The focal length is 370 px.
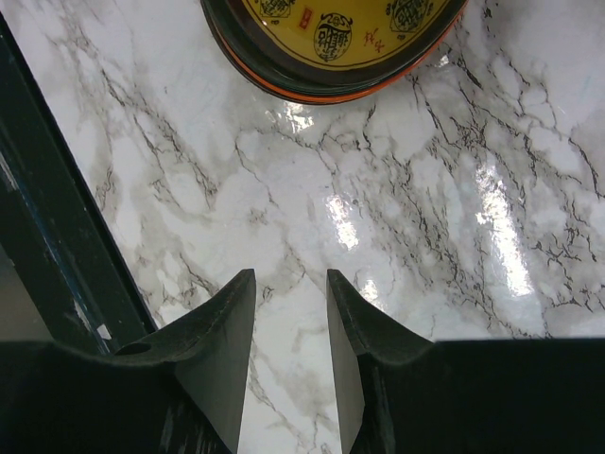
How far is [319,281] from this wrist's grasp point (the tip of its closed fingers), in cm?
12.7

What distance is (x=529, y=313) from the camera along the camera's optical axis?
23.4cm

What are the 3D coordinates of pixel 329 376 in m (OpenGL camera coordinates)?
(0.019, -0.118, -0.296)

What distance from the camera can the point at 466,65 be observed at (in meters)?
0.20

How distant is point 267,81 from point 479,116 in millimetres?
122

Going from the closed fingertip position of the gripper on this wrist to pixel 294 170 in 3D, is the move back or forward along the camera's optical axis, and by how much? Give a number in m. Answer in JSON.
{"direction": "forward", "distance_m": 0.105}

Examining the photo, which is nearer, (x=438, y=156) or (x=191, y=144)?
(x=438, y=156)

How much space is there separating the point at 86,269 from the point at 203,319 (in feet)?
1.01

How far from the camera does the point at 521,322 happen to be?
237mm

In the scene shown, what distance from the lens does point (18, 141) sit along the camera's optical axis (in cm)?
32.3

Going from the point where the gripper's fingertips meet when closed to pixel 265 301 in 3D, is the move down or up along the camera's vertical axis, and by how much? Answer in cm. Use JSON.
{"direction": "down", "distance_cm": 3.7}

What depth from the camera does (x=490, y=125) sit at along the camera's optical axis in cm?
21.0

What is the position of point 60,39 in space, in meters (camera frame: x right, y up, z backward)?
(-0.187, 0.144, -0.279)

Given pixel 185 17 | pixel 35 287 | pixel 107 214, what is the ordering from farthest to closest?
pixel 35 287
pixel 107 214
pixel 185 17

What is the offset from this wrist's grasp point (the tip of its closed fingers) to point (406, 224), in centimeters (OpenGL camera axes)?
(7.2, 2.2, -9.2)

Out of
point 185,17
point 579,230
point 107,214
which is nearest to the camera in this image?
point 579,230

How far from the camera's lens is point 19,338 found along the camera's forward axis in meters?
0.41

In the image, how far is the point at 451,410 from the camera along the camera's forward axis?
3.3cm

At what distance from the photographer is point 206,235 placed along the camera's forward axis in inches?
11.48

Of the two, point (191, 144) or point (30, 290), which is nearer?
point (191, 144)

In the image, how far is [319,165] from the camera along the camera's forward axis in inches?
9.74

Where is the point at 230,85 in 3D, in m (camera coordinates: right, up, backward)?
(-0.051, 0.097, -0.250)

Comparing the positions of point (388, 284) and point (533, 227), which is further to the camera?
point (388, 284)

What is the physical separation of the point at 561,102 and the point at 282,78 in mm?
151

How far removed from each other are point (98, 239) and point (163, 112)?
0.452 ft

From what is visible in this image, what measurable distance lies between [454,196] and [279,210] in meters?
0.12

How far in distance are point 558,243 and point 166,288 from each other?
0.958 ft
